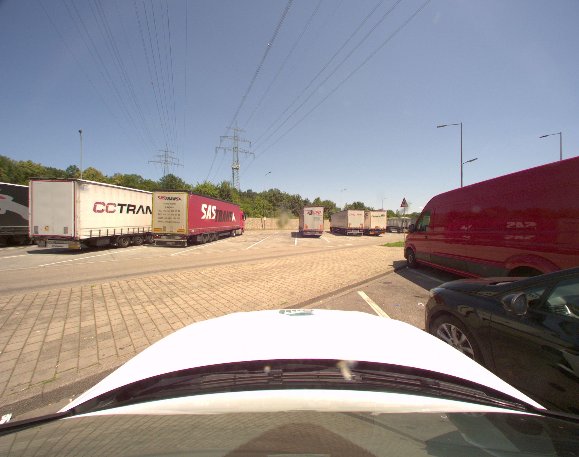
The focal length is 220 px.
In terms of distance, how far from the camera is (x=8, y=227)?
13578 mm

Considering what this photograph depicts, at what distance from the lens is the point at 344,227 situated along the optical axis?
33779 mm

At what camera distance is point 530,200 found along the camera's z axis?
12.2ft

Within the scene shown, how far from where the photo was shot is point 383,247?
568 inches

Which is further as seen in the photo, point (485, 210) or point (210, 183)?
point (210, 183)

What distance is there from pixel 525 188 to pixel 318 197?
6709 cm

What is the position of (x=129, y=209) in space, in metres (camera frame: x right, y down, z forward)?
(-11.32, -1.23, 14.98)

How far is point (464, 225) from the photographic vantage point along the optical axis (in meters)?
5.24

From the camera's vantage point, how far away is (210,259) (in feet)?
33.3

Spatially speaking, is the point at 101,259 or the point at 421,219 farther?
the point at 101,259

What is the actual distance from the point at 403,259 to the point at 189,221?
44.7 ft

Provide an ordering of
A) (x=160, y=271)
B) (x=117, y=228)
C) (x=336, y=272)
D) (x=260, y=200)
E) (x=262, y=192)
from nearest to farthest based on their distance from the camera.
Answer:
(x=336, y=272), (x=160, y=271), (x=117, y=228), (x=260, y=200), (x=262, y=192)

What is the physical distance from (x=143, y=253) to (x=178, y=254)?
2.13 meters

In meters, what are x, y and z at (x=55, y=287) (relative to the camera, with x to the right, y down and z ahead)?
(-5.97, 1.51, 5.43)

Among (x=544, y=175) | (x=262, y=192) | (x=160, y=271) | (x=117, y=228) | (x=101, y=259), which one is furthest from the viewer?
(x=262, y=192)

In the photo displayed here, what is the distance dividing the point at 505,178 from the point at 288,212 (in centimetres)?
5422

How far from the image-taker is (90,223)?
12.2 m

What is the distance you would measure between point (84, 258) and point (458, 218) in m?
15.6

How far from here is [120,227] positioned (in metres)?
14.3

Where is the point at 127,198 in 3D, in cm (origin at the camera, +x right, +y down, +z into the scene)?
(-1128, -191, 1471)

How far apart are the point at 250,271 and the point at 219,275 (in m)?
1.00

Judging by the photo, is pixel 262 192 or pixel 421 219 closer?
pixel 421 219

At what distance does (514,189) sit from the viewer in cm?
401
